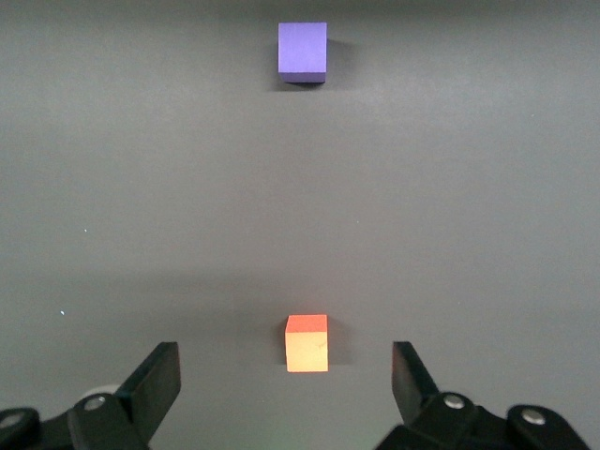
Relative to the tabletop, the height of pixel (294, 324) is 29 mm.
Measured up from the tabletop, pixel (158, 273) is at 0 mm.
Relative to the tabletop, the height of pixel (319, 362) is 54 mm.
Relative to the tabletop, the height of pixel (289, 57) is 57 mm.
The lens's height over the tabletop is 543 mm.
